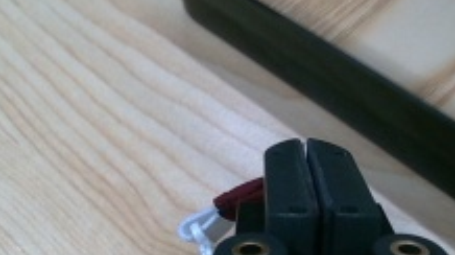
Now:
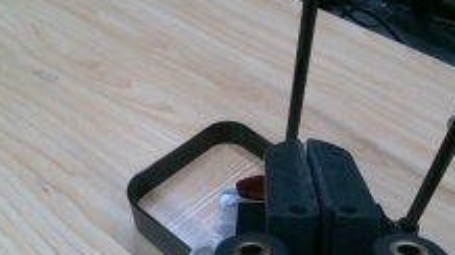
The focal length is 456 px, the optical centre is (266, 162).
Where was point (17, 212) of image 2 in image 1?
[14, 2]
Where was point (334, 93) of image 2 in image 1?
out of view
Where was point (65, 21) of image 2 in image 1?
out of view
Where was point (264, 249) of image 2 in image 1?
on the gripper
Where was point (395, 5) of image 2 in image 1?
out of view
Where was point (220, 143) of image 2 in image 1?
out of view
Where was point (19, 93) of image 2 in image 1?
out of view
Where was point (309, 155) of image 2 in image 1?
on the gripper
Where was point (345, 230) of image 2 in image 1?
on the gripper
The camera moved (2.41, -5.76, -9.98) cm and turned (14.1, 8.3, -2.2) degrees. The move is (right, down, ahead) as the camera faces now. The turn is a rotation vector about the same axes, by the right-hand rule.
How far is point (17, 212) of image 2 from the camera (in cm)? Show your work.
In image 1: (14, 2)
Lens distortion: small
Corrected for the turn = (14, 2) rotated by (-14.1, -8.3, 2.2) degrees = (-57, 100)
Disparity in y = 100 − 212 = -112 px
Pixels from centre = 100 − 162 = -62 px
Depth = (focal length × move down − pixels from centre × move ahead) ÷ disparity = (456 × (-5.76) − (-62) × (-9.98)) ÷ (-112) = (-2626.56 − 618.76) ÷ (-112) = -3245.32 ÷ (-112) = 29.0 cm
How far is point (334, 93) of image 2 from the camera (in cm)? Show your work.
In image 1: out of view, so can't triangulate
Estimated depth ≈ 40.1 cm
